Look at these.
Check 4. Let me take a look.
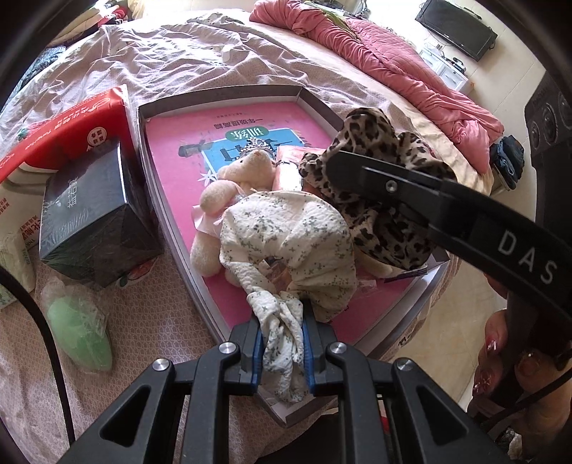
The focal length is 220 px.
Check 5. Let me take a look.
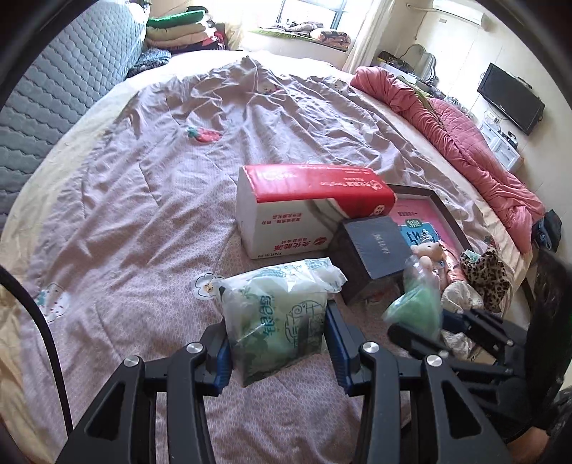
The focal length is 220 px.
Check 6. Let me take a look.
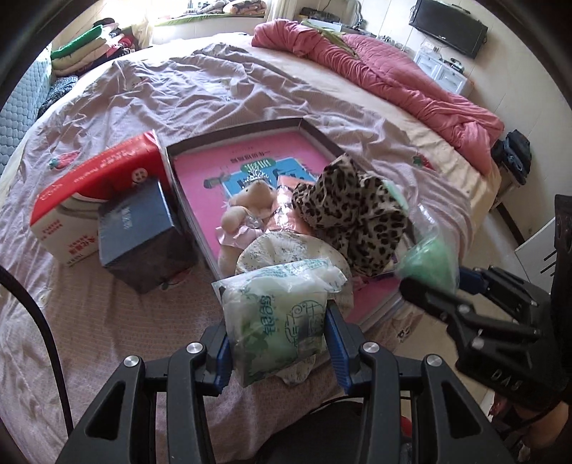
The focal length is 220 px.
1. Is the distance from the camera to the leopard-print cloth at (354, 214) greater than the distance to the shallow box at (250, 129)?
No
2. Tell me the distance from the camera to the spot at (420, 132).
Roughly 19.2 inches
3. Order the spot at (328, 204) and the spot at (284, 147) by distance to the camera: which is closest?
The spot at (328, 204)
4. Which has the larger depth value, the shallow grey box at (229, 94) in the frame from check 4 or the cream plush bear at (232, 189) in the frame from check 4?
The shallow grey box
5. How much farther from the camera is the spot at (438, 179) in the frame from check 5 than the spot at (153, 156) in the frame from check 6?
12.4 inches
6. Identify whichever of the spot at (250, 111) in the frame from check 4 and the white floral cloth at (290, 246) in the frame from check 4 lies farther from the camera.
The spot at (250, 111) in the frame from check 4
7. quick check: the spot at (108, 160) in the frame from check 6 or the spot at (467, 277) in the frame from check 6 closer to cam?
The spot at (467, 277) in the frame from check 6
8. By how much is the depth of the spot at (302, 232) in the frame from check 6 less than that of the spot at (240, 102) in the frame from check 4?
2.4 inches
